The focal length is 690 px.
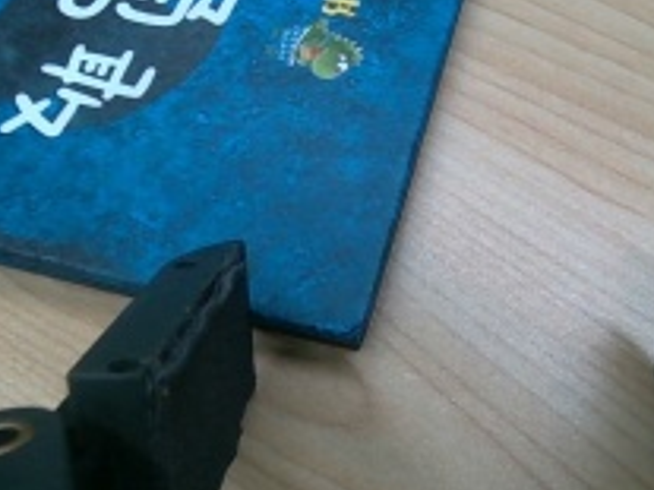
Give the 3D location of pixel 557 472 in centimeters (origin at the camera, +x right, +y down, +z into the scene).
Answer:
(3.4, 3.3, 9.7)

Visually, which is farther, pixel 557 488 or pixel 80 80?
pixel 80 80

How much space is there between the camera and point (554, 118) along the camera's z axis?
12.7 centimetres

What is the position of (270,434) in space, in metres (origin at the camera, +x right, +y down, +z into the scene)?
(-0.008, 0.028, 0.104)

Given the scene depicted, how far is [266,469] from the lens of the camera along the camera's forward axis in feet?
0.333

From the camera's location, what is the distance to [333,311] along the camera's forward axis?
10.1 cm

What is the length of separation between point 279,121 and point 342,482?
56 millimetres

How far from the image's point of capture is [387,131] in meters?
0.109

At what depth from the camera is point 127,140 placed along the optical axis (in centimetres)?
11.0

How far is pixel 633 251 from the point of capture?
113mm

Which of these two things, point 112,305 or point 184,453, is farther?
point 112,305

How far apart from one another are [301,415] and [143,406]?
46mm

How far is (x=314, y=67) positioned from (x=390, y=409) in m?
0.058

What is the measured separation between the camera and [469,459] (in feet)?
0.326

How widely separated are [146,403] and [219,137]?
5.7cm

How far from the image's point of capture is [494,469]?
0.098 metres

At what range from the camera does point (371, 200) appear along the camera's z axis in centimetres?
10.2

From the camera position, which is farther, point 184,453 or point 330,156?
point 330,156

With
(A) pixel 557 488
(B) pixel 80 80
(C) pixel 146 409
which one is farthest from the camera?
(B) pixel 80 80

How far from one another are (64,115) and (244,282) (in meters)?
0.049

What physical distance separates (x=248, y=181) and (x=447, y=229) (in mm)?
36

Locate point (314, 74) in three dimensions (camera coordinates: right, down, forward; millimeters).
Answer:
(-2, -29, 118)

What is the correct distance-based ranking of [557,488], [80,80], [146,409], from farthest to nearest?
[80,80] > [557,488] > [146,409]
